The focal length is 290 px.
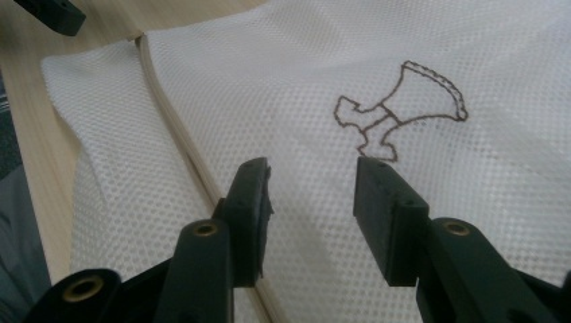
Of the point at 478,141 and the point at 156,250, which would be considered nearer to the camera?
the point at 156,250

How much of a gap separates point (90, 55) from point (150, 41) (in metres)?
0.051

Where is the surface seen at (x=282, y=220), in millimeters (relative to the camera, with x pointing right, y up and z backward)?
(-2, -31, -156)

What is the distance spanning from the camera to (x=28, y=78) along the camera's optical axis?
22.8cm

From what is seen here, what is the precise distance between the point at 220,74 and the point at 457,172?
176 millimetres

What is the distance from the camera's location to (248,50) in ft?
0.805

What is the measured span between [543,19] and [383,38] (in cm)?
13.2

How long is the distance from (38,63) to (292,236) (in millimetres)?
252

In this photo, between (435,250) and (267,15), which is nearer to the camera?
(435,250)

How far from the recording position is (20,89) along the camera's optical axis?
0.728 feet

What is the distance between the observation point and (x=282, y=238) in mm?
153

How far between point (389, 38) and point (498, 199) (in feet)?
0.503

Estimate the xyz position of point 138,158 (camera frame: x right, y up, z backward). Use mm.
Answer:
(-93, 2, -185)

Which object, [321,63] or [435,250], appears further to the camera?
[321,63]

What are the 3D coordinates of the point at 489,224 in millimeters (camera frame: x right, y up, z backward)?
(113, -35, -161)

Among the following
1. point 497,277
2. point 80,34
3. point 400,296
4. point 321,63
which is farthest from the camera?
point 80,34

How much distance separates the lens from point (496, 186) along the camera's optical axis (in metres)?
0.171

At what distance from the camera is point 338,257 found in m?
0.146

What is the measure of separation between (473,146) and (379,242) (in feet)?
0.462

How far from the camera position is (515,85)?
0.209 m

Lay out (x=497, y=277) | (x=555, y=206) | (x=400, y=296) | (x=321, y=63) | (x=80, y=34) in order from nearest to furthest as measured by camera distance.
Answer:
1. (x=497, y=277)
2. (x=400, y=296)
3. (x=555, y=206)
4. (x=321, y=63)
5. (x=80, y=34)

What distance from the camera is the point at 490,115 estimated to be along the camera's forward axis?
193mm

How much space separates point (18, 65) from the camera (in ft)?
0.773
